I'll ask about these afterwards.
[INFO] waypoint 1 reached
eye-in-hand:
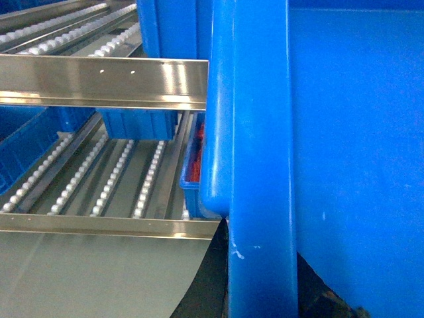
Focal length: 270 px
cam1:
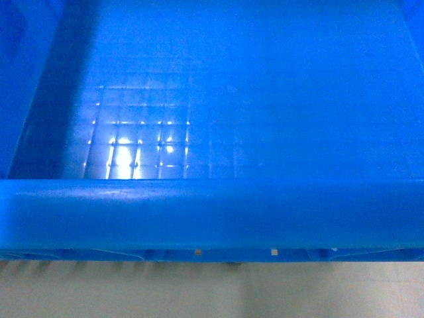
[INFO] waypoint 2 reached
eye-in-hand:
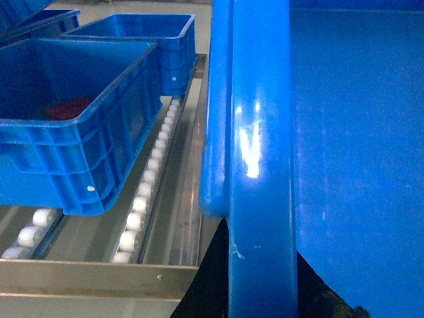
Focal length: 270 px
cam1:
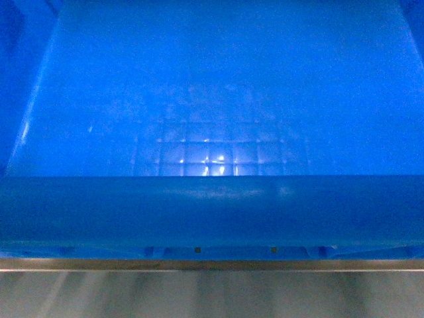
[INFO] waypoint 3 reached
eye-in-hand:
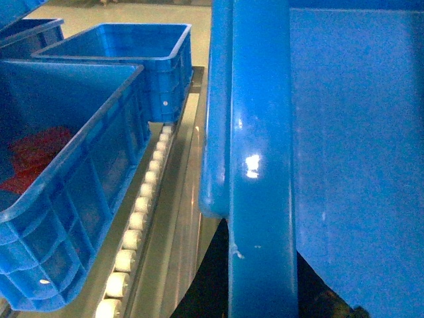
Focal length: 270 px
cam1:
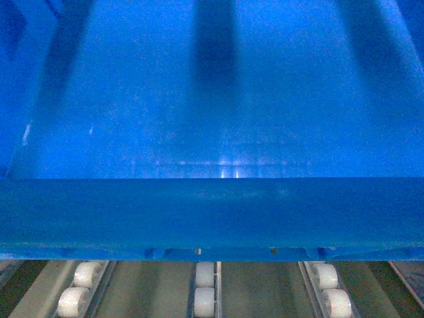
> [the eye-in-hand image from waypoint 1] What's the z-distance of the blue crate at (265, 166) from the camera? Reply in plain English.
Measured from the camera, the blue crate at (265, 166) is 6.4cm away.
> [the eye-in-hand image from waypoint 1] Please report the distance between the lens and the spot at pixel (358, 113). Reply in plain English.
The z-distance from the camera to the spot at pixel (358, 113) is 23.0cm.
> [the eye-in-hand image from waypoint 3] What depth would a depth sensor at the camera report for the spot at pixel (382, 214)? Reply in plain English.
The spot at pixel (382, 214) has a depth from the camera of 21.4cm.
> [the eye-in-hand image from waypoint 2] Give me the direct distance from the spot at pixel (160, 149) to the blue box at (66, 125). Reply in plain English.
The estimated distance from the blue box at (66, 125) to the spot at pixel (160, 149) is 27.8cm.
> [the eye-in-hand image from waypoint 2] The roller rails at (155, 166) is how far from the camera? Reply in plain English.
From where the picture was taken, the roller rails at (155, 166) is about 53.6cm away.
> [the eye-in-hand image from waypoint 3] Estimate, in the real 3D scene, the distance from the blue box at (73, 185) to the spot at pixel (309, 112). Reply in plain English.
The straight-line distance between the blue box at (73, 185) and the spot at pixel (309, 112) is 27.3cm.
